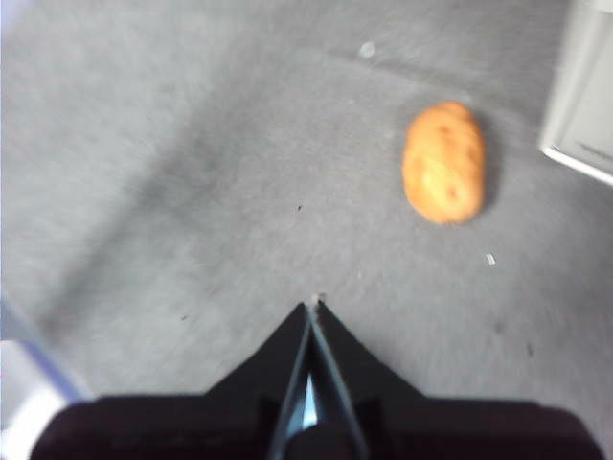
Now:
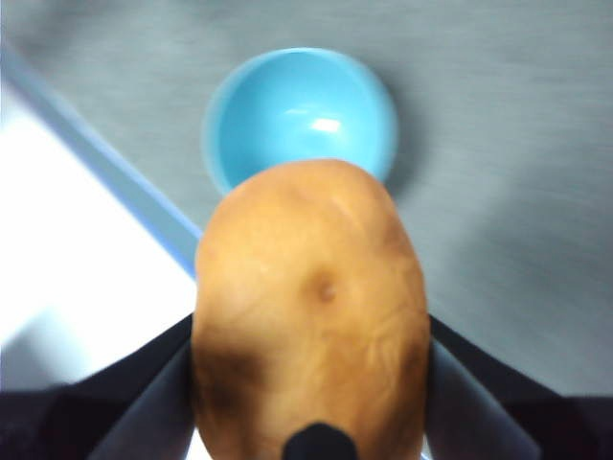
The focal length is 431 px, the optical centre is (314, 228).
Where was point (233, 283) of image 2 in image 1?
moved
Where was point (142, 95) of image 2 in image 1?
[143, 372]
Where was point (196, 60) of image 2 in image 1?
[189, 335]
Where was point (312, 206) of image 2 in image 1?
moved
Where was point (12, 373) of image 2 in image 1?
out of view
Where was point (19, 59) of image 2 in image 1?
[36, 339]
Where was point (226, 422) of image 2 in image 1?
moved
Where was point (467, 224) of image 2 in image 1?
out of view
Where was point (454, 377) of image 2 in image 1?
on the gripper
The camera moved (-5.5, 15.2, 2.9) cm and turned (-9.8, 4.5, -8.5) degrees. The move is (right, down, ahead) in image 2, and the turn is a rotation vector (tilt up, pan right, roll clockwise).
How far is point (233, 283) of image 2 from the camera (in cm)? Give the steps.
In image 1: it moved, so can't triangulate
Estimated depth ≈ 8.8 cm
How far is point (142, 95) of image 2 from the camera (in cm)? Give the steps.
In image 1: (143, 372)
Lens distortion: small
With the camera's turn undone = (143, 372) rotated by (9.8, -4.5, 8.5) degrees = (95, 269)
Shift in y = 269 - 95 = 174 px
Pixels from centre = 269 - 228 = 41 px
Depth = (focal length * move down - pixels from centre * move ahead) / shift = (431 * 15.2 - 41 * 2.9) / 174 = (6551.2 - 118.9) / 174 = 6432.3 / 174 = 37.0 cm
